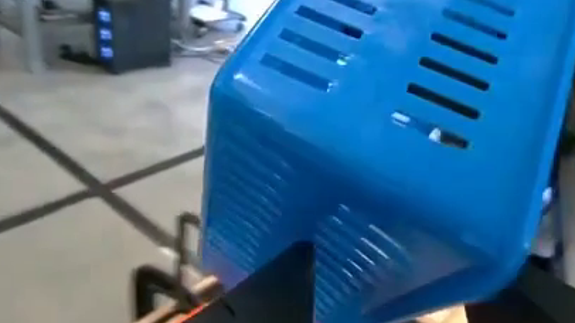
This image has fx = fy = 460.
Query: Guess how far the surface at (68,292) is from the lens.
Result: The estimated depth of the surface at (68,292) from the camera is 1640 millimeters.
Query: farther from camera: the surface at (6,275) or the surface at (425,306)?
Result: When the surface at (6,275) and the surface at (425,306) are compared by camera distance, the farther is the surface at (6,275).
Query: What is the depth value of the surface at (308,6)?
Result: The range from the camera to the surface at (308,6) is 91 millimeters.
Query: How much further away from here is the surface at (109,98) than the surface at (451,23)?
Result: The front-to-back separation from the surface at (451,23) back to the surface at (109,98) is 2879 millimeters.
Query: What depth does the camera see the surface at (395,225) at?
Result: The distance between the lens and the surface at (395,225) is 76 millimeters.
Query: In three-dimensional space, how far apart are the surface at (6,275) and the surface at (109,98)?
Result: Measured in 3D, the distance from the surface at (6,275) to the surface at (109,98) is 1508 millimeters.
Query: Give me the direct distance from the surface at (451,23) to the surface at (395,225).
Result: The actual distance between the surface at (451,23) and the surface at (395,225) is close to 43 millimeters.
